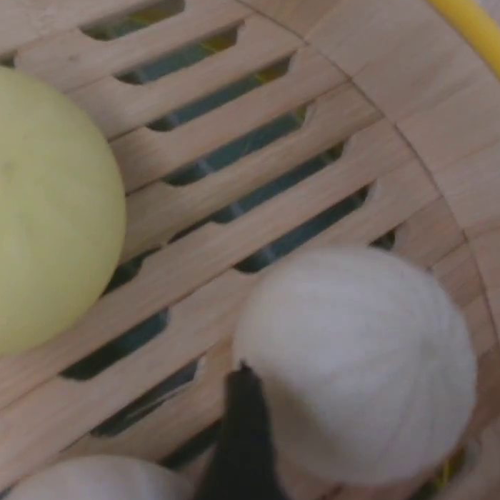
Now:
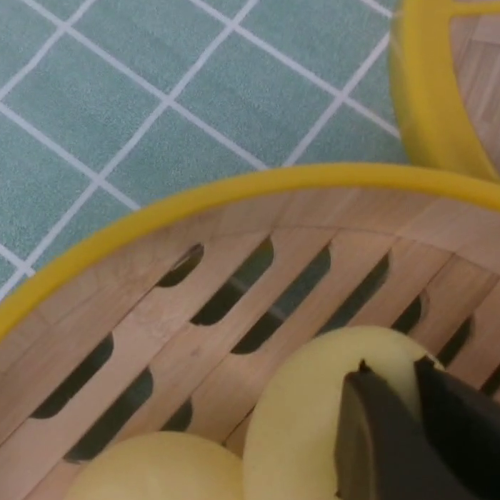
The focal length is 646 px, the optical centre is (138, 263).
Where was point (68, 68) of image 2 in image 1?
out of view
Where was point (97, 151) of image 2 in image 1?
out of view
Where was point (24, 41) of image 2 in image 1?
out of view
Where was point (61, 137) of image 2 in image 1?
out of view
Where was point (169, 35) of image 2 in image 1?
out of view
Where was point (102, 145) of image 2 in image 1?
out of view
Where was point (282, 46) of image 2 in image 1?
out of view
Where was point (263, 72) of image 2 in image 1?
out of view
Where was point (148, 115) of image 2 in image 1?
out of view
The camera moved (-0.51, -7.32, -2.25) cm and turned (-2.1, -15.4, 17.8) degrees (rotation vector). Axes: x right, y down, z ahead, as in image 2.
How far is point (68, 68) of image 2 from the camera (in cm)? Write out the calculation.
In image 1: out of view, so can't triangulate
Depth by eye ≈ 26.3 cm
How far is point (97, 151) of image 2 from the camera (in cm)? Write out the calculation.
In image 1: out of view, so can't triangulate
Depth by eye ≈ 25.2 cm
